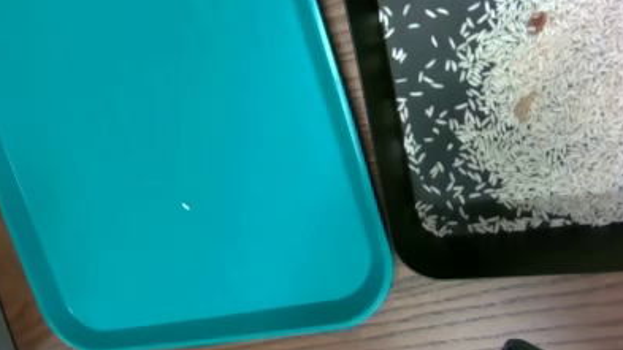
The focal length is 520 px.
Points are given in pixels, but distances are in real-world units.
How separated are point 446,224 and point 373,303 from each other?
0.217 feet

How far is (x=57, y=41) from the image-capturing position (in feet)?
1.18

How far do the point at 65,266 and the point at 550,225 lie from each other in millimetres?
359

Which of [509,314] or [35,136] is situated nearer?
[509,314]

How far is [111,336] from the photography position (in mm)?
413

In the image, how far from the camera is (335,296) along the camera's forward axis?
349 mm

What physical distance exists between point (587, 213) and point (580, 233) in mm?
12

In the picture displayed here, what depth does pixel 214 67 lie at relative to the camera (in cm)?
33.0

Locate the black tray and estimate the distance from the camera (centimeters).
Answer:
[428, 194], 31.4 centimeters

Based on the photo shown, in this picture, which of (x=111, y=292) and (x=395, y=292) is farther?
(x=111, y=292)

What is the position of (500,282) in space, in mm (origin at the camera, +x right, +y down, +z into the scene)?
(109, 63, 317)

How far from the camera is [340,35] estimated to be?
303mm

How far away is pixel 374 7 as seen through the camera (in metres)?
0.29

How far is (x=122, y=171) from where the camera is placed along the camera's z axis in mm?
371

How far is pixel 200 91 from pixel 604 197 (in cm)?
24.1

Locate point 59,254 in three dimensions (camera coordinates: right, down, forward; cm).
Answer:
(-21.2, 6.7, 41.0)

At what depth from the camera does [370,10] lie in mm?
294

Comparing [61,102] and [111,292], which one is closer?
[61,102]
